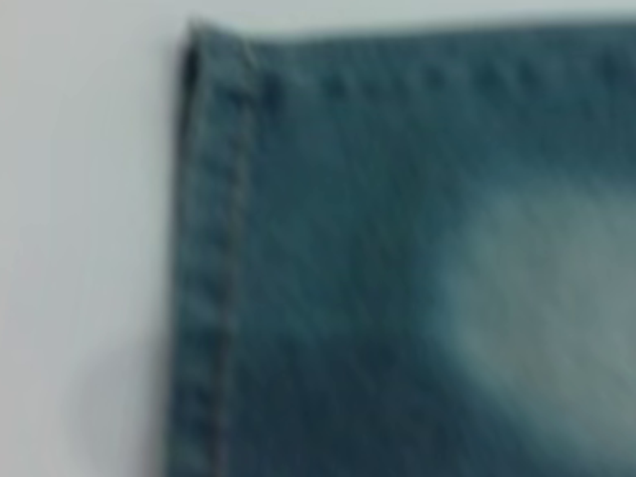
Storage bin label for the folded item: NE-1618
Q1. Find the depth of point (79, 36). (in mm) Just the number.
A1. 331

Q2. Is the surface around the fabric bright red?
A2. No, it's pale grey or white.

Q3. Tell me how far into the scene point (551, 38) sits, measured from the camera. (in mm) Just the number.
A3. 353

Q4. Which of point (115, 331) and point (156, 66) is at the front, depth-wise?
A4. point (115, 331)

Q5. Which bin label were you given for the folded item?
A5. The bin label for the folded item is NE-1618.

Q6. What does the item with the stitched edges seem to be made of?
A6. It seems to be made of denim fabric.

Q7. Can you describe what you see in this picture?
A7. A blurry close-up shows the corner of a blue denim item with stitched edges and a pale patch on the right, against a plain whitish surface.

